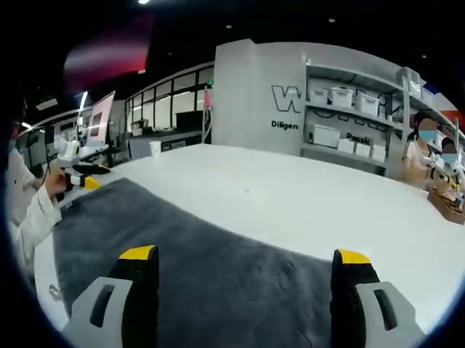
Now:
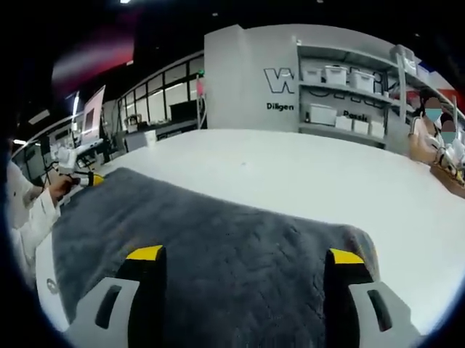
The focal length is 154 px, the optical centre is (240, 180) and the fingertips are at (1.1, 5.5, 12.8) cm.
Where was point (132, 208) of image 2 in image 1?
[140, 228]
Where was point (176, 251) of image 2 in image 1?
[186, 277]
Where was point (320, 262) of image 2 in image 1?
[311, 293]
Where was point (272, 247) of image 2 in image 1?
[271, 279]
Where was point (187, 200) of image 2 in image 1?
[194, 226]
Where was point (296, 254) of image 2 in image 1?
[291, 286]
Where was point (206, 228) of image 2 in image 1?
[213, 257]
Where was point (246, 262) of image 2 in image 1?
[248, 292]
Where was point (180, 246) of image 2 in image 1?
[190, 272]
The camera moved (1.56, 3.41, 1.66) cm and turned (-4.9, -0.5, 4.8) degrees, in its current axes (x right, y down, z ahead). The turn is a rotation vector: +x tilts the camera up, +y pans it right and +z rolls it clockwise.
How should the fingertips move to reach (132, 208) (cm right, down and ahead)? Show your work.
Match in image 1: (140, 228)
Lens distortion: too large to triangulate
Estimated depth ~ 22.8 cm
Right of the camera ~ -19.9 cm
Down from the camera ~ 5.1 cm
From the fingertips = (right, down, depth) - fingertips = (-19.9, 5.1, 22.8) - (1.1, 5.5, 12.8) = (-21.0, -0.4, 10.0) cm
Would closing now pinch that exact spot? no
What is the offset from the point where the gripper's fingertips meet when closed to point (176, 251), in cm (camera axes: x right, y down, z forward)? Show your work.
Match in image 1: (186, 277)
Lens distortion: too large to triangulate
Estimated depth ~ 15.6 cm
Right of the camera ~ -7.5 cm
Down from the camera ~ 8.4 cm
From the fingertips = (right, down, depth) - fingertips = (-7.5, 8.4, 15.6) - (1.1, 5.5, 12.8) = (-8.6, 2.9, 2.8) cm
Would closing now pinch that exact spot? no
